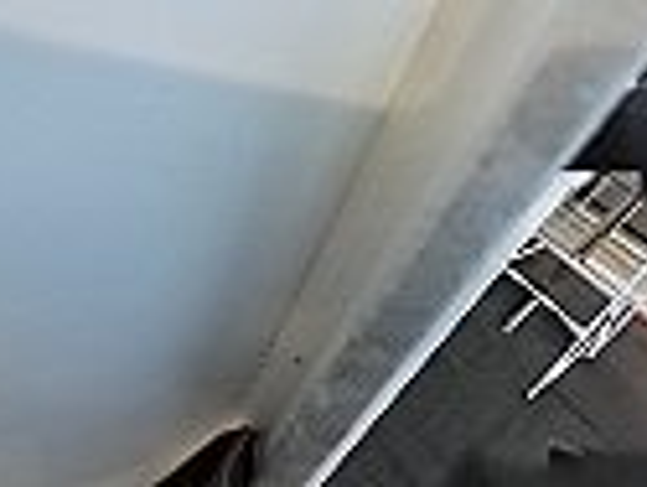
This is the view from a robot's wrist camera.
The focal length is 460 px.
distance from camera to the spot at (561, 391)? 1.64m.
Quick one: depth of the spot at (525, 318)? 1.90m.
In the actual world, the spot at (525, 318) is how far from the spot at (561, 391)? 0.34m.
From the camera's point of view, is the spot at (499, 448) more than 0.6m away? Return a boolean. True
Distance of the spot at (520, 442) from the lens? 1.39m.
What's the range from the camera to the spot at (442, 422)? 1.35m.
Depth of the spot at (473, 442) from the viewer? 1.34m.
